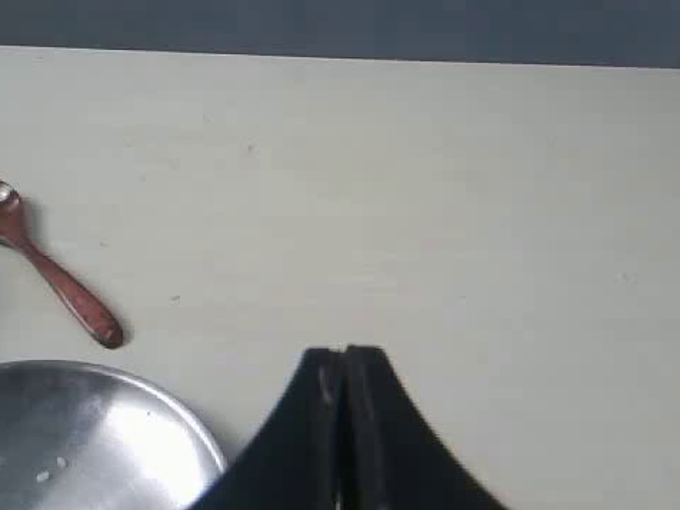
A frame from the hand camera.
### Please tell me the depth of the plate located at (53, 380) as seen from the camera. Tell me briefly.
325 mm or so.

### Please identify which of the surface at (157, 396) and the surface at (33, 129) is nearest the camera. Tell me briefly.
Closer: the surface at (157, 396)

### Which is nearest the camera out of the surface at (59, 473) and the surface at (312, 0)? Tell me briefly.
The surface at (59, 473), I think.

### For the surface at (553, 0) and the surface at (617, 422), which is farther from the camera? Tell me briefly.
My answer is the surface at (553, 0).

